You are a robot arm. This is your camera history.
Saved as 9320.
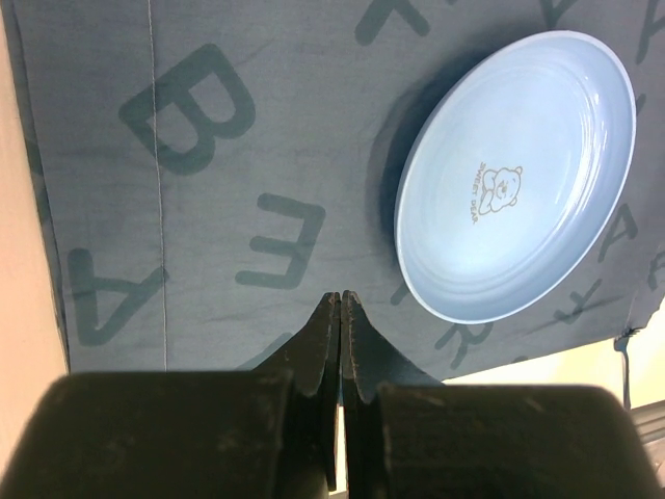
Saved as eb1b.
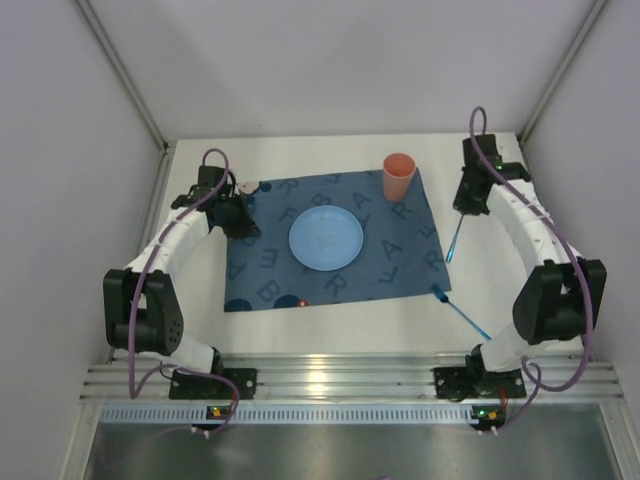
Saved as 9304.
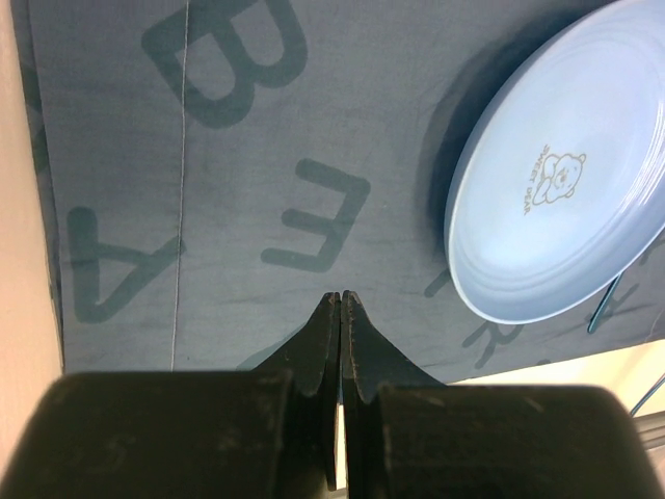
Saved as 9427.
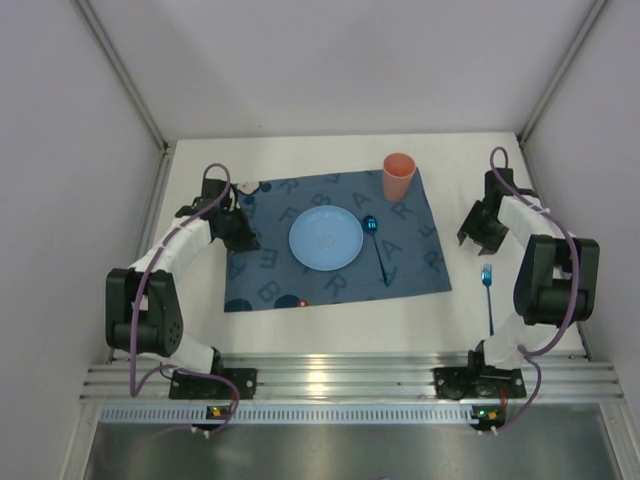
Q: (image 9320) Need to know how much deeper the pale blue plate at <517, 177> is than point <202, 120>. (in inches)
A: Depth difference is 3.8 inches.
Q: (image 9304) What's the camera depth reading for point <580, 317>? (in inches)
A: Close to 14.3 inches.
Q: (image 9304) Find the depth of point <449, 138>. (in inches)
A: The depth is 8.3 inches.
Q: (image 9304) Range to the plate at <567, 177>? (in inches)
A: The plate at <567, 177> sits about 10.2 inches away.
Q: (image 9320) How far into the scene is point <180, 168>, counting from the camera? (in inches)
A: The camera is 7.9 inches from point <180, 168>.
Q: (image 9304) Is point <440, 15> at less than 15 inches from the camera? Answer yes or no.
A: yes
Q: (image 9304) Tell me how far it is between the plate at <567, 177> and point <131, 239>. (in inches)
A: Somewhere around 10.0 inches.
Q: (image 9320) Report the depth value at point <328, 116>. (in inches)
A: It's roughly 8.5 inches from the lens.
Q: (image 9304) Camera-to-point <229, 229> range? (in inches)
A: Approximately 7.5 inches.
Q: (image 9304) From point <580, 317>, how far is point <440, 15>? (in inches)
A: I'd say 11.9 inches.
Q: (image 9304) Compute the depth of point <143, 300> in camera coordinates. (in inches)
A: Roughly 7.6 inches.
